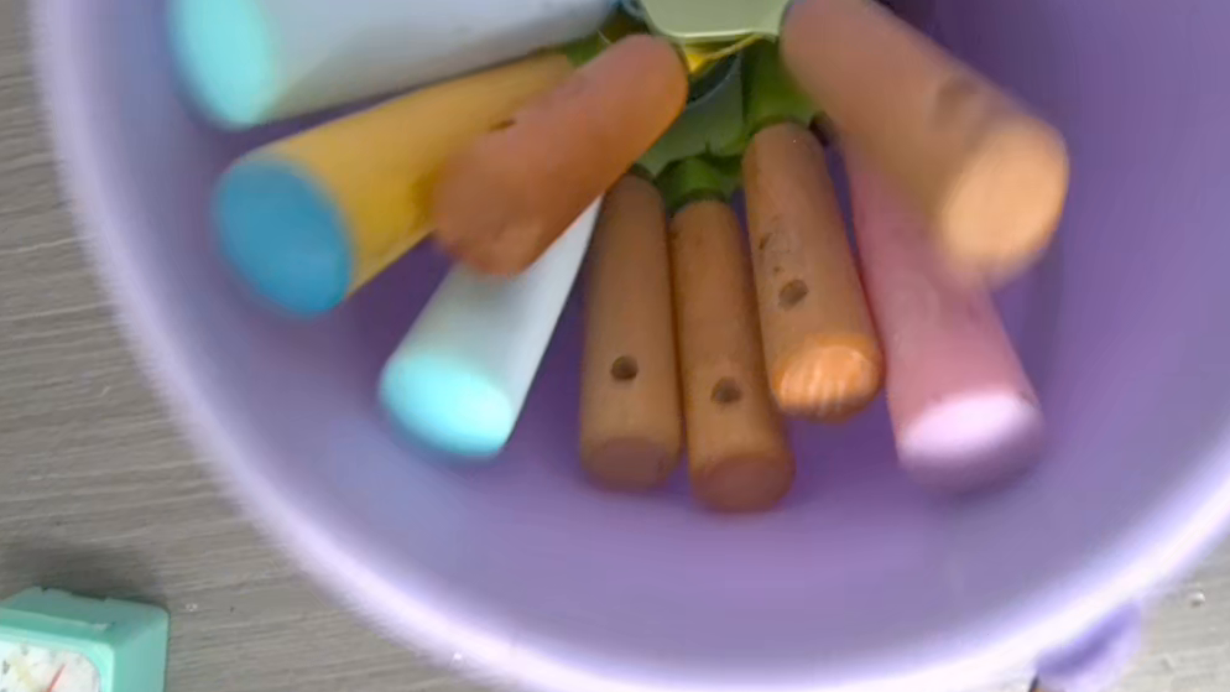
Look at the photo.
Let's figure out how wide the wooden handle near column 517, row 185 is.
21 millimetres
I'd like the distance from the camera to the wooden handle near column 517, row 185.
139 millimetres
